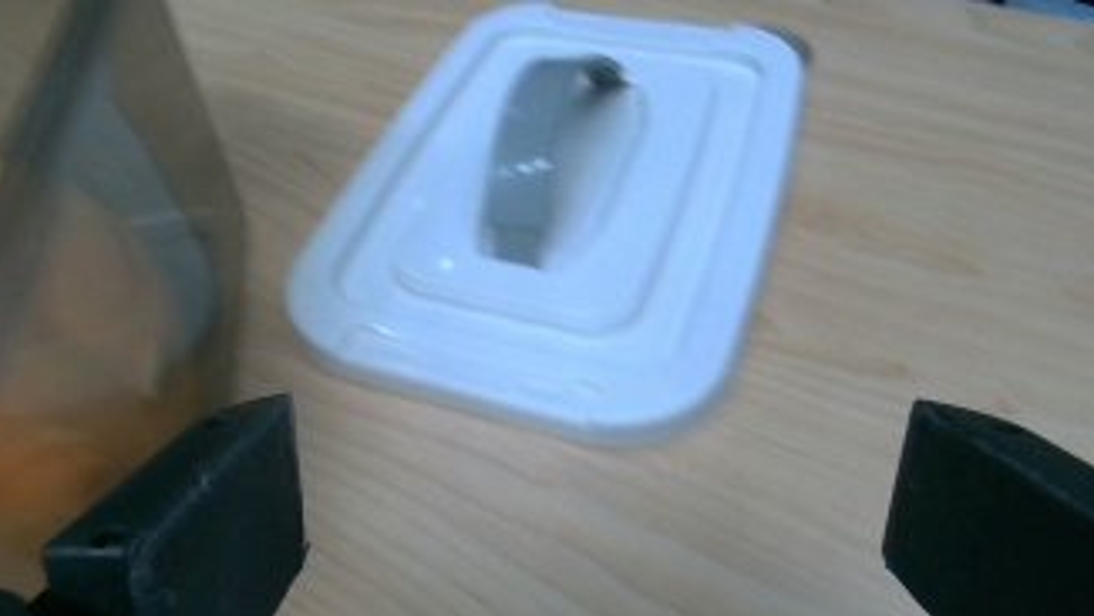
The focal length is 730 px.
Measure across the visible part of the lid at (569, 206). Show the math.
True span ~ 17.1 cm
Edges: (371, 153), (761, 259)
Span in the image = sqrt((761 - 371)**2 + (259 - 153)**2) = 404 px
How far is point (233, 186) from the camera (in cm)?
30.4
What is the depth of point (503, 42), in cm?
36.6
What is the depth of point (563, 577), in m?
0.216
